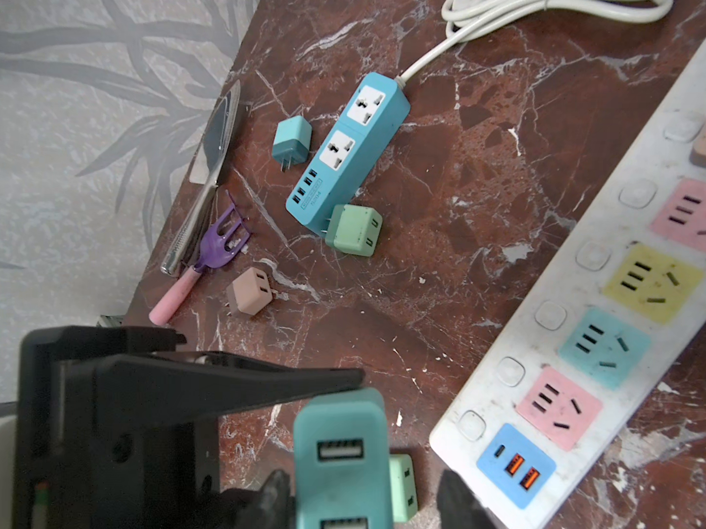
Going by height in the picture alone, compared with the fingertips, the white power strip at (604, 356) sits higher.
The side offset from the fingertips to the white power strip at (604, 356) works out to 14.5 cm to the right.
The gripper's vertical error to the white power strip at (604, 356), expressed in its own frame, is 2.9 cm down.
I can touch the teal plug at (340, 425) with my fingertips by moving 0.4 cm to the left, 1.7 cm up and 0.5 cm forward.
